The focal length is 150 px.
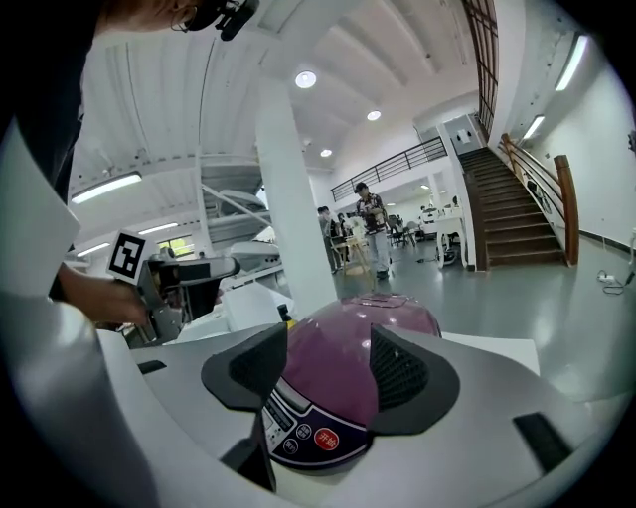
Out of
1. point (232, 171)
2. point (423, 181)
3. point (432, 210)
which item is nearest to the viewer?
point (232, 171)

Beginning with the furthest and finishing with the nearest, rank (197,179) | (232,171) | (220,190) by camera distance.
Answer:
(220,190) → (232,171) → (197,179)

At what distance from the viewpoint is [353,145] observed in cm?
653.0

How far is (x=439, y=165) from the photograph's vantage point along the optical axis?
165.06 inches

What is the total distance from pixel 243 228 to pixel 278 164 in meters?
0.720

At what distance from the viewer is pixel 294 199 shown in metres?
0.927

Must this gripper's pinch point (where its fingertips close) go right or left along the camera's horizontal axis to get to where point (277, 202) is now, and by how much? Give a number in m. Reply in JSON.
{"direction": "left", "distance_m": 0.298}

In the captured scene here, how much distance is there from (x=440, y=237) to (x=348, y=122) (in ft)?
21.691

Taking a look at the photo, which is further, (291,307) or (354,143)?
(354,143)

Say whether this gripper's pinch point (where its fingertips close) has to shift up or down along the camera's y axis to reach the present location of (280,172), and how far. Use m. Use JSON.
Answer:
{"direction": "up", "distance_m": 0.574}

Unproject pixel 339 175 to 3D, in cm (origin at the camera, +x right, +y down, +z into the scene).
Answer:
(71.8, -424.5, 763.0)

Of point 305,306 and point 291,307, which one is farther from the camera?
point 291,307

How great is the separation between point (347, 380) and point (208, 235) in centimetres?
101.6

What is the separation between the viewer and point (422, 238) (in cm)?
488.7

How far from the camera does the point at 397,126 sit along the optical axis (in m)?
4.930

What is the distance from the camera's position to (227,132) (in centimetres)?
148.9

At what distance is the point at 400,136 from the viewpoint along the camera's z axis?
5011 millimetres

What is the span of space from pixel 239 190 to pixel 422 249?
4.199 m

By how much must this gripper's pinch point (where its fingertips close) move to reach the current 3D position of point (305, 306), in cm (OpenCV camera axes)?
(-13.0, 30.3, 85.1)

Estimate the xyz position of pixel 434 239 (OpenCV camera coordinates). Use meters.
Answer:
(3.724, -0.450, 4.488)

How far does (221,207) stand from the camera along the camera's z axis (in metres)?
0.908

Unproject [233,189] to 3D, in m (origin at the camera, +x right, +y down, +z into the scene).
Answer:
(-0.928, -0.636, 1.287)

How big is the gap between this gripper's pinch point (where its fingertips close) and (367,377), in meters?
0.105

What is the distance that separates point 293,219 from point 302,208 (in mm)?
99

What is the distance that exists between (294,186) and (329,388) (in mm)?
1012

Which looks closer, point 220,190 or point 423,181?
point 220,190

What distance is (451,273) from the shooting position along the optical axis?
1777mm
